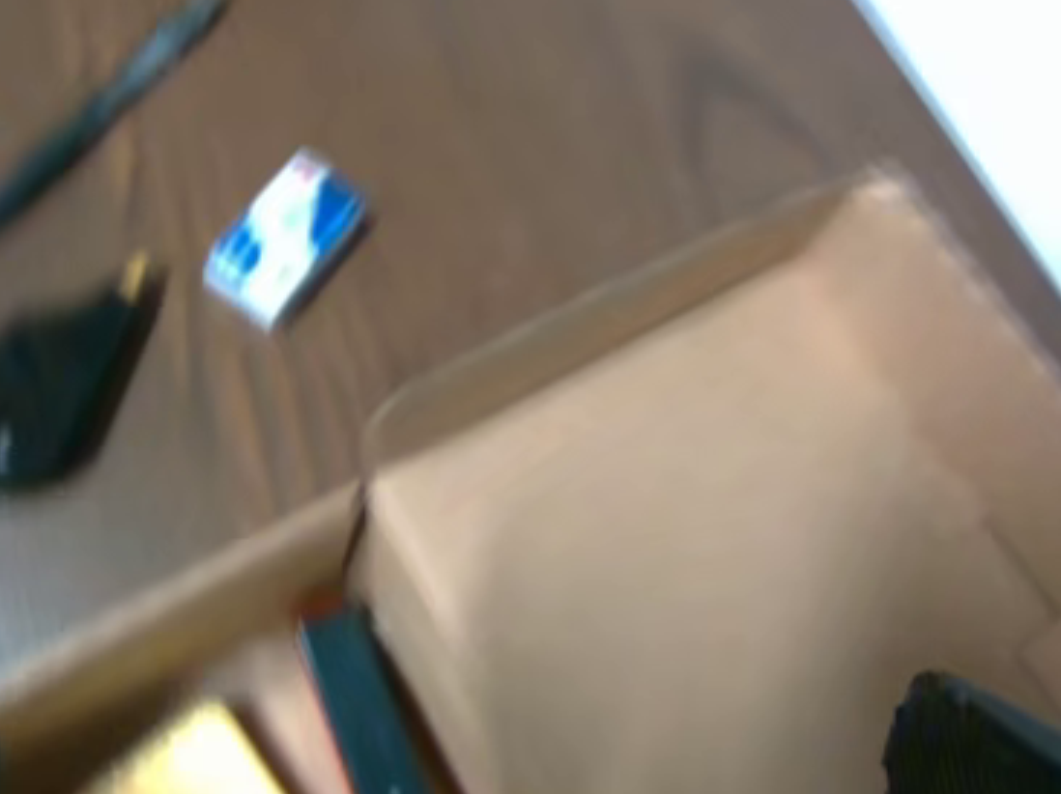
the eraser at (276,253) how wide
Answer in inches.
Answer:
1.4in
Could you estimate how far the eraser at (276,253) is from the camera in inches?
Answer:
12.8in
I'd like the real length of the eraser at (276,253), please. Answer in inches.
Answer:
2.3in
